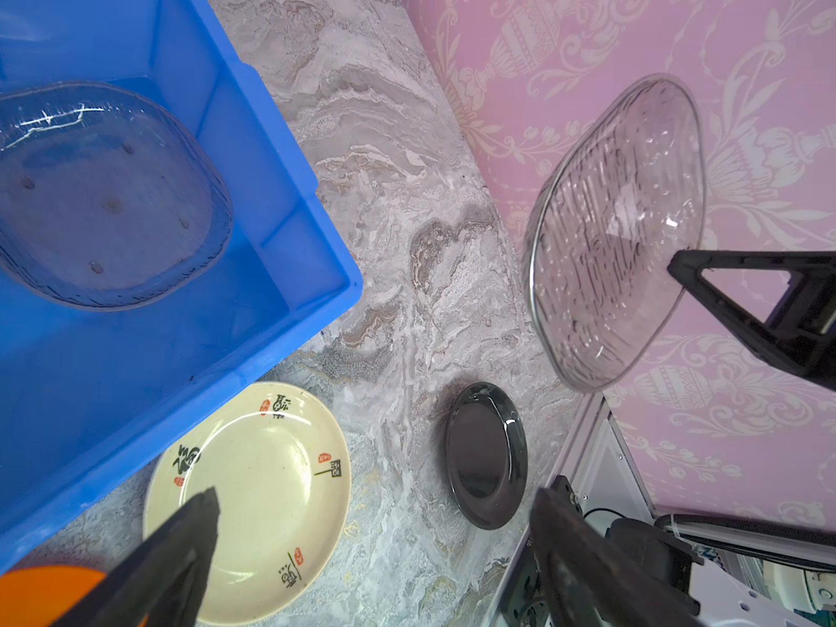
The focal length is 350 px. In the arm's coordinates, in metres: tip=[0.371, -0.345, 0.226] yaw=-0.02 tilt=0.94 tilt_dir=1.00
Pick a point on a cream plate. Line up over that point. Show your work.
Cream plate: at (268, 449)
Spot straight below the gripper: (202, 455)
Gap right in the picture ≈ 0.049 m
Gap up in the picture ≈ 0.002 m
Picture right, in the arm's axes = (cos(yaw), sin(yaw)) = (cos(-0.02), sin(-0.02)) = (1.000, -0.020)
Picture up, in the arm's axes = (-sin(yaw), cos(yaw)) = (0.020, 1.000)
Move = gap right × picture right + gap up × picture up = 0.049 × (1.000, -0.020) + 0.002 × (0.020, 1.000) = (0.049, 0.001) m
New position = tip + move = (0.371, -0.345) + (0.049, 0.001) = (0.420, -0.344) m
Length of the move = √(0.049² + 0.001²) = 0.049 m
Lined up before the move (within 0.02 m)? 0.049 ≥ 0.02, so no
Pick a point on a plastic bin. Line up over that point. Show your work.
Plastic bin: at (72, 390)
Spot straight below the gripper: (202, 455)
Gap right in the picture ≈ -0.080 m
Gap up in the picture ≈ 0.039 m
Picture right, in the arm's axes = (cos(yaw), sin(yaw)) = (cos(-0.02), sin(-0.02)) = (1.000, -0.020)
Picture up, in the arm's axes = (-sin(yaw), cos(yaw)) = (0.020, 1.000)
Move = gap right × picture right + gap up × picture up = -0.080 × (1.000, -0.020) + 0.039 × (0.020, 1.000) = (-0.079, 0.041) m
New position = tip + move = (0.371, -0.345) + (-0.079, 0.041) = (0.292, -0.304) m
Length of the move = √((-0.079)² + 0.041²) = 0.089 m
Lined up before the move (within 0.02 m)? 0.089 ≥ 0.02, so no
